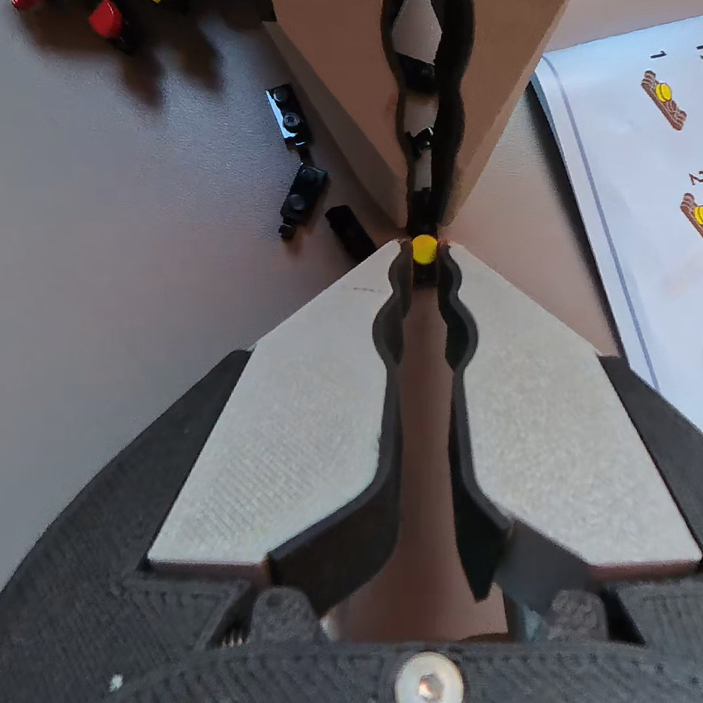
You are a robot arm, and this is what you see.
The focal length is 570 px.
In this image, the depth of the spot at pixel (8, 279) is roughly 16.3 cm.
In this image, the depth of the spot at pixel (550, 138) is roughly 15.9 cm.
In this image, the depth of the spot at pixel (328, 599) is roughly 7.8 cm.
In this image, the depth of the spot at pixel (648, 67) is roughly 15.2 cm.
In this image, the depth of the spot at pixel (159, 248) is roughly 16.1 cm.
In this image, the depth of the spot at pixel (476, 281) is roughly 11.2 cm.
